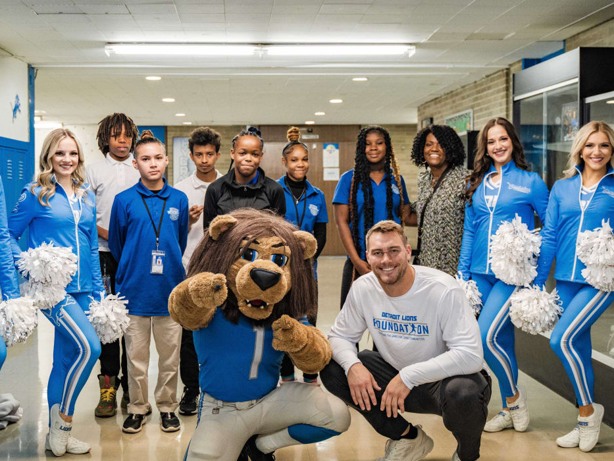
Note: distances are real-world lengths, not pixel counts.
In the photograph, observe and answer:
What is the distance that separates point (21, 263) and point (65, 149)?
0.59 meters

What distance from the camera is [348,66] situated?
7.04 metres

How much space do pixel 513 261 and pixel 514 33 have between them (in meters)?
3.34

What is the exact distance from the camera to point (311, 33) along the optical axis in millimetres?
5737

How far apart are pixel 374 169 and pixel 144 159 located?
4.59 feet

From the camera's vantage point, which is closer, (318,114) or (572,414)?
(572,414)

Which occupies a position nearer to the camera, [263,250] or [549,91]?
[263,250]

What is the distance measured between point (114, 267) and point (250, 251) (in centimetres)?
158

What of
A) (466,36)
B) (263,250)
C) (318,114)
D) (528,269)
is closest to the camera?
(263,250)

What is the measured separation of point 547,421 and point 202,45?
4.51m

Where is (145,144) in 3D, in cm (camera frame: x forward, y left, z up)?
(319, 83, 44)

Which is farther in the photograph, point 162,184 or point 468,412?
point 162,184

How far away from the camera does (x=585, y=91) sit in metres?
4.23

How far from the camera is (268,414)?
2.43 m

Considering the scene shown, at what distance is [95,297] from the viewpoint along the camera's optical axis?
3065mm

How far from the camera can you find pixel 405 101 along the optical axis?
32.0 ft

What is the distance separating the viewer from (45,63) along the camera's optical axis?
6.85m

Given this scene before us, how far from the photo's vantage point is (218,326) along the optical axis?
93.5 inches

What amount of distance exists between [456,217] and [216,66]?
170 inches

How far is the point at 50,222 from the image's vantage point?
288 centimetres

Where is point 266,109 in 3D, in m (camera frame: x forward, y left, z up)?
(10.60, 0.68, 2.04)

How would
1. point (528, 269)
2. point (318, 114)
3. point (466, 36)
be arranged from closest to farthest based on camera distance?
point (528, 269)
point (466, 36)
point (318, 114)

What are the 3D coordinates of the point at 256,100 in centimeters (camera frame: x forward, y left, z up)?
(947, 77, 196)
